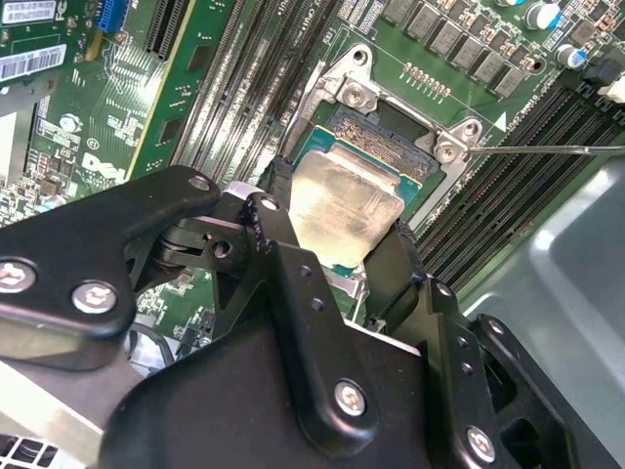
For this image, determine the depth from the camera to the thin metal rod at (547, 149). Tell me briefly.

Estimated at 126 mm.

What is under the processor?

The socket on the green motherboard

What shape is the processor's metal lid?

It is roughly square with rounded corners.

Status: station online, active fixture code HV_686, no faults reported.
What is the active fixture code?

HV_686

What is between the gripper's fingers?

A CPU

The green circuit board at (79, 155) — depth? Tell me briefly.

172 mm, roughly.

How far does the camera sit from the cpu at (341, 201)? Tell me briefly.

The cpu at (341, 201) sits about 142 mm away.

